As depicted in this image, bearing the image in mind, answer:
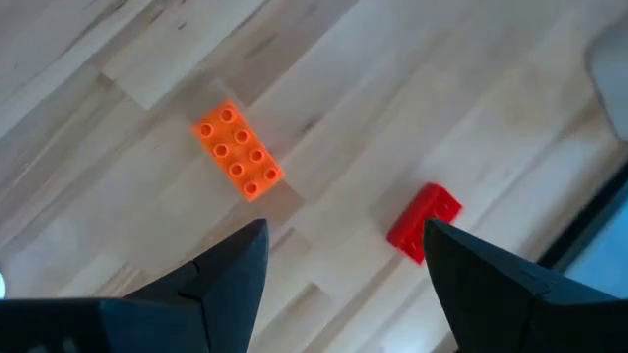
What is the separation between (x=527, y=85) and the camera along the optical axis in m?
0.29

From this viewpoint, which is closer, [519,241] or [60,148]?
[60,148]

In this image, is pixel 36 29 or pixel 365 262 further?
pixel 365 262

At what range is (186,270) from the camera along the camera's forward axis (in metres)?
0.07

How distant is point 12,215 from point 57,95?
0.268 ft

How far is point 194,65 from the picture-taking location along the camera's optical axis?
0.711 ft

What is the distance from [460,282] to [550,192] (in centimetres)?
32.0

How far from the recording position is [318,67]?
239mm

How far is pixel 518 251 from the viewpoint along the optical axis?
32.9 cm

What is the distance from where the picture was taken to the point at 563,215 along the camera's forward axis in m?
0.34

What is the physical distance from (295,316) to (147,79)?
8.42 inches

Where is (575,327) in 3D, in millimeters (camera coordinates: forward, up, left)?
(49, -24, -41)

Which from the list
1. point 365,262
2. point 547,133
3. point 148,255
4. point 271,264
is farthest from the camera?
point 547,133

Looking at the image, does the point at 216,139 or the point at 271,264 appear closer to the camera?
the point at 216,139

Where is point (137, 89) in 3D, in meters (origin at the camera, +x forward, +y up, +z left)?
(0.210, 0.056, 0.115)

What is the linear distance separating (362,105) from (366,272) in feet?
0.47

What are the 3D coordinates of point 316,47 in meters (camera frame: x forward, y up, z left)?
(0.236, 0.095, -0.002)

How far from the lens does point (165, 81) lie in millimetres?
214

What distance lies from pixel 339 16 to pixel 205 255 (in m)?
0.21

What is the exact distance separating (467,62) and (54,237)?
339 mm

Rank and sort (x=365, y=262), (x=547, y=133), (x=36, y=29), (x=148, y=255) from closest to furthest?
(x=36, y=29) < (x=148, y=255) < (x=365, y=262) < (x=547, y=133)

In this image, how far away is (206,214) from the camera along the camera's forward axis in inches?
9.33

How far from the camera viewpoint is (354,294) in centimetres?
28.5
